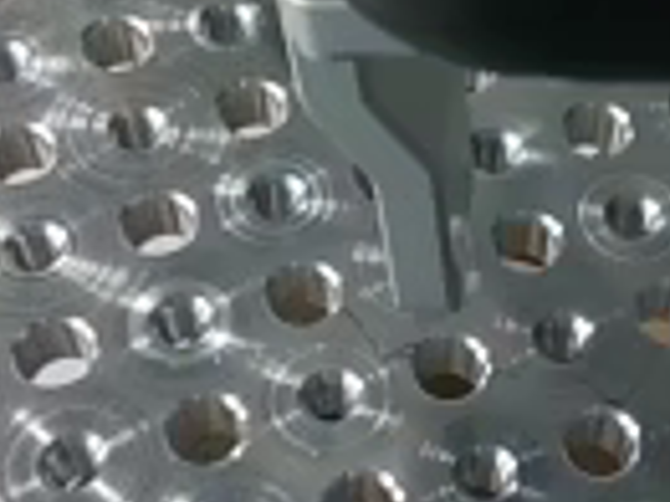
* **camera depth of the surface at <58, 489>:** 18.1 centimetres
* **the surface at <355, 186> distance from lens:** 20.0 centimetres
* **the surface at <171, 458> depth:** 18.2 centimetres
